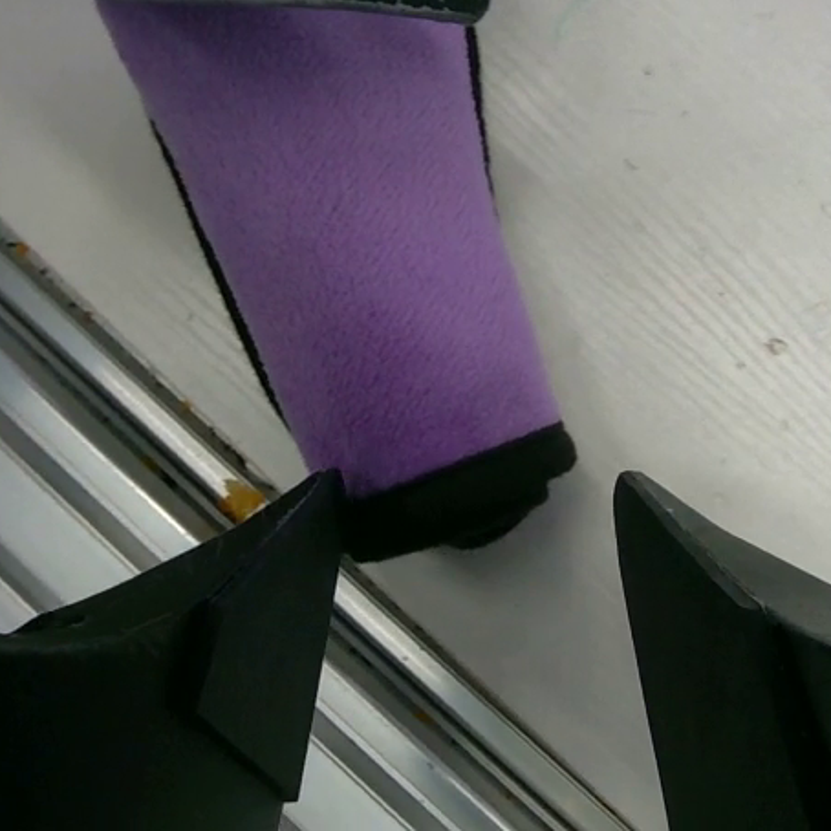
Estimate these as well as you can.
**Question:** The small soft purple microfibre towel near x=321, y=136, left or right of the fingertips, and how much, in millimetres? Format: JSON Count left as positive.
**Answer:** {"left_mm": 32}

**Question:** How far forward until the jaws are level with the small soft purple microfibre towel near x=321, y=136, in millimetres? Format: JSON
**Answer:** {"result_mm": 55}

